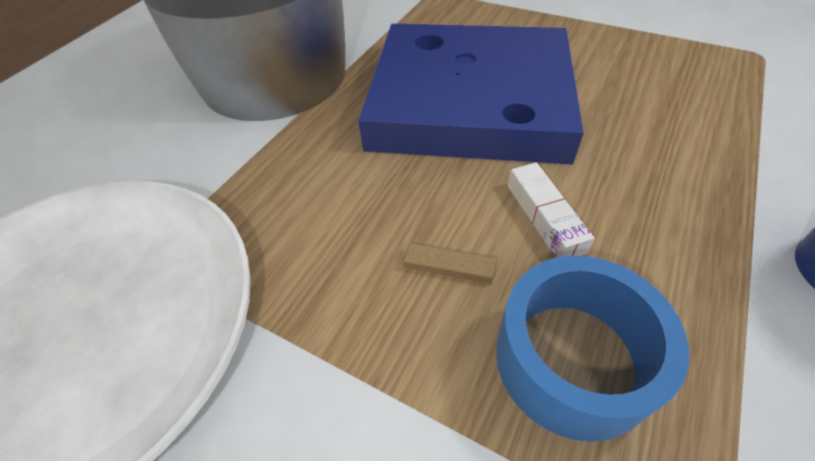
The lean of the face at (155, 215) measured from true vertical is 67°.
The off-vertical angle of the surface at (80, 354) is 90°.
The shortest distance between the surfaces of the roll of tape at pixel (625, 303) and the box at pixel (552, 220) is 2.7 cm.
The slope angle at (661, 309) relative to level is 0°.
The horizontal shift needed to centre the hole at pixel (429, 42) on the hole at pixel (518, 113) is 15.1 cm.
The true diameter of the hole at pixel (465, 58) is 2.1 cm.
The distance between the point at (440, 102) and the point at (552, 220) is 15.5 cm.
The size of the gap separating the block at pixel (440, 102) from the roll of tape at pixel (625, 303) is 13.8 cm.
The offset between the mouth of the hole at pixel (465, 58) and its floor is 0.4 cm.
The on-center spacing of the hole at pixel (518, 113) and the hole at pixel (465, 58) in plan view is 10.2 cm.
